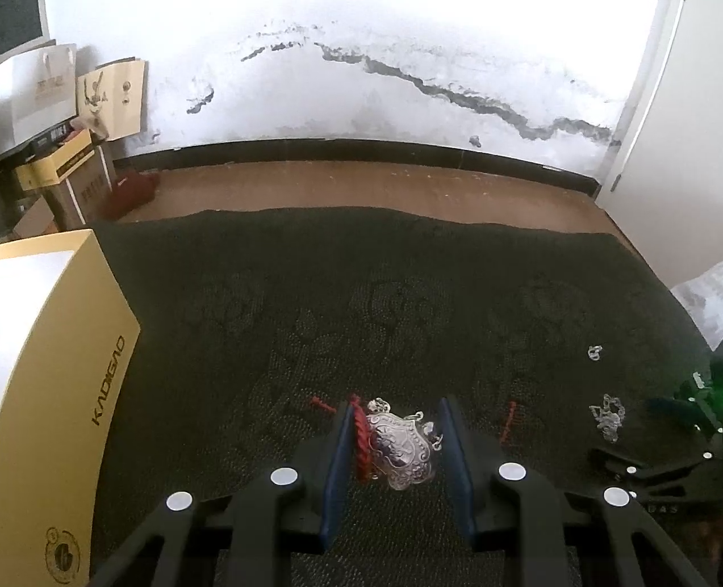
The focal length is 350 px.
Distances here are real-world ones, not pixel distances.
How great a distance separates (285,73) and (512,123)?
1.004m

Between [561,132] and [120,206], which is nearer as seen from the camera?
[120,206]

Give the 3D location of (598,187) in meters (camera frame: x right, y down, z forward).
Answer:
(1.261, -0.608, 1.514)

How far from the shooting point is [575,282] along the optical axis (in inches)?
13.67

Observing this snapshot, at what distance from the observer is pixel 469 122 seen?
1.363 metres

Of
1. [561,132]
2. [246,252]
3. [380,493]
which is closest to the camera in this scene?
[380,493]

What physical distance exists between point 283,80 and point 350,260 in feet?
4.081

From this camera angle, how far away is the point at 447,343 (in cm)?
27.7

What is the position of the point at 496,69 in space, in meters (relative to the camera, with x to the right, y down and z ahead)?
(0.541, -0.968, 1.178)

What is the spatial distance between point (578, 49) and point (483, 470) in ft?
5.768

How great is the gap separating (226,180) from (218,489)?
1380mm

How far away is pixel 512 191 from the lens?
4.763ft

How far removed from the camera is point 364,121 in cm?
135.7

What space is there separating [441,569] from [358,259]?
0.898 ft

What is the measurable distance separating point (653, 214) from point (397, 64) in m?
1.292

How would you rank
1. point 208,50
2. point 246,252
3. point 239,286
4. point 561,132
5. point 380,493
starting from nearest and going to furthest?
1. point 380,493
2. point 239,286
3. point 246,252
4. point 208,50
5. point 561,132

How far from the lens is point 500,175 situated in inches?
60.42

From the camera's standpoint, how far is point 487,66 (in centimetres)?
117.1

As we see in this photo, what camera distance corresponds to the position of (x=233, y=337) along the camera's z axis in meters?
0.267

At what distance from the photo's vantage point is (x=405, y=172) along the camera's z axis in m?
1.445

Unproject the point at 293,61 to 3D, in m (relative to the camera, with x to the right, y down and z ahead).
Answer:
(-0.286, -0.926, 1.146)

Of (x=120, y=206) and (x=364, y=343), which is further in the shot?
(x=120, y=206)

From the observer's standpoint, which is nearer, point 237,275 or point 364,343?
point 364,343
